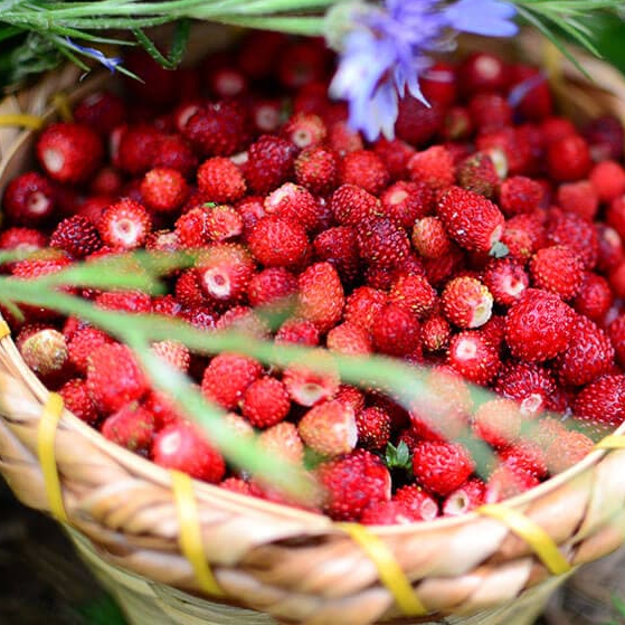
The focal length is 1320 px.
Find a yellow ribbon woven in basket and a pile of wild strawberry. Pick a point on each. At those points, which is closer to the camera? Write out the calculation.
Yellow ribbon woven in basket: at (49, 454), depth ~ 25.0 cm
Pile of wild strawberry: at (348, 273), depth ~ 29.2 cm
Comparison: 25.0 < 29.2
Closer: yellow ribbon woven in basket
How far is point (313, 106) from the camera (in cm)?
32.7
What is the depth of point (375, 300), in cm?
28.4
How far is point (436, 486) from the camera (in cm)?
27.1
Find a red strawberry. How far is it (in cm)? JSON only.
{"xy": [607, 399], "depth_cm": 28.5}
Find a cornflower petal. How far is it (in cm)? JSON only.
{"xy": [482, 12], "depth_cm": 25.0}
